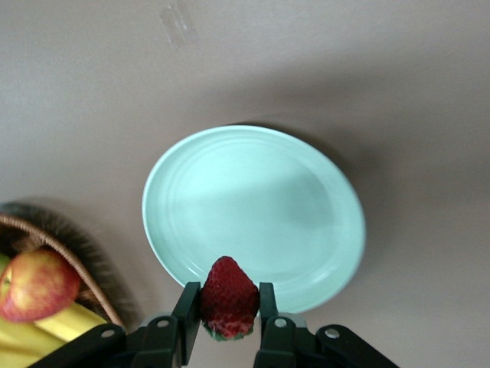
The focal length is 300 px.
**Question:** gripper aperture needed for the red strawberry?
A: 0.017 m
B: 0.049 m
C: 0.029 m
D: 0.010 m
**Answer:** C: 0.029 m

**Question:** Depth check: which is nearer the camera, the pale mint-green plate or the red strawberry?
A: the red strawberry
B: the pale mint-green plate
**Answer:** A: the red strawberry

